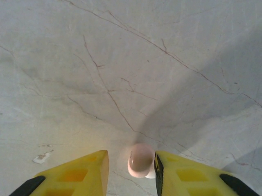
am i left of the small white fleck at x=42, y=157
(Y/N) N
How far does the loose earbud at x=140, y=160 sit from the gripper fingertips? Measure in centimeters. approximately 0.8 centimeters
